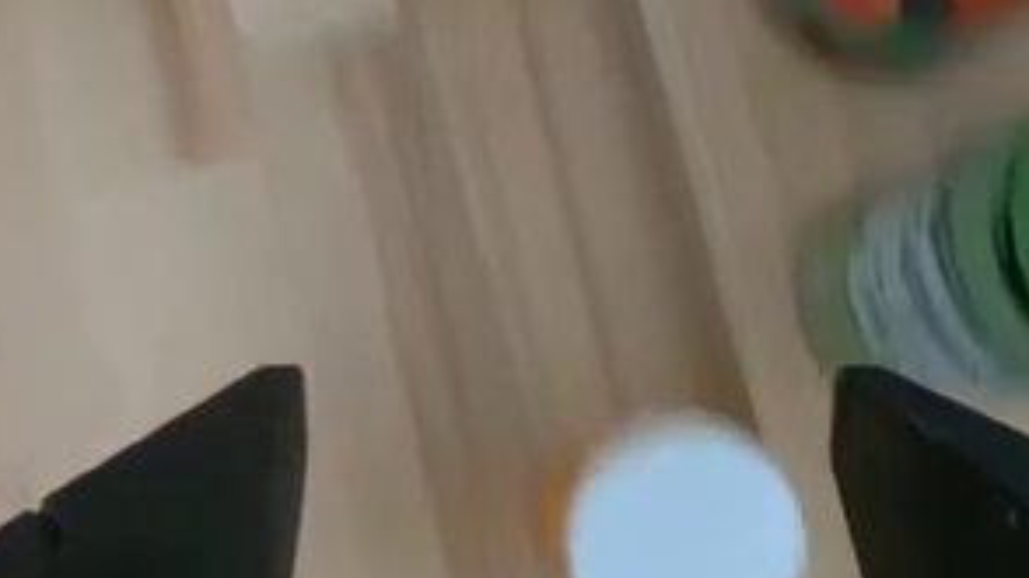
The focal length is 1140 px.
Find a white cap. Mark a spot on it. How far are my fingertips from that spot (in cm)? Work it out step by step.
Where the fingertips would meet: pixel (586, 407), depth: about 10.9 cm
White cap: pixel (687, 544), depth: about 20.9 cm
Ahead = object depth - fingertip depth = 20.9 - 10.9 = 10.0 cm
Right of the fingertips: about 2.8 cm
Down from the fingertips: about 4.2 cm
Total distance = sqrt(ahead^2 + right^2 + down^2) = sqrt(10.0^2 + 2.8^2 + 4.2^2) = 11.2 cm
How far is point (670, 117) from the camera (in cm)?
24.8
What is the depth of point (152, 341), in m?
0.268
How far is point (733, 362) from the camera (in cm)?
24.3
